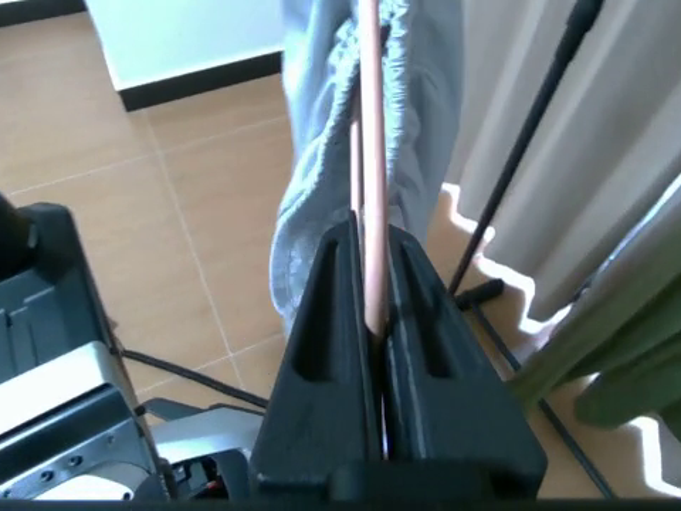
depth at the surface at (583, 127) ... 32.7 in
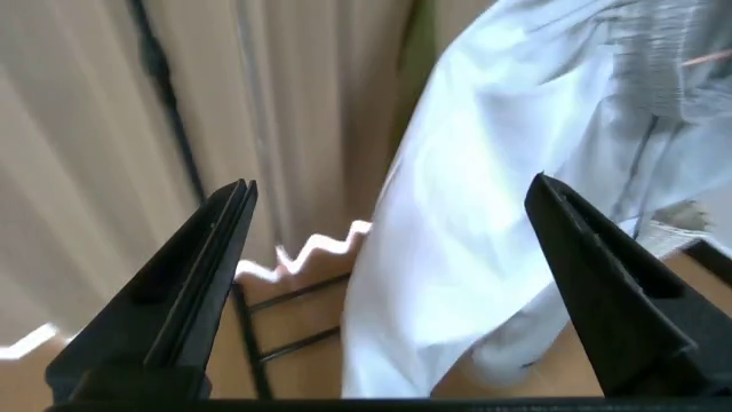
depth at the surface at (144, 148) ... 32.1 in
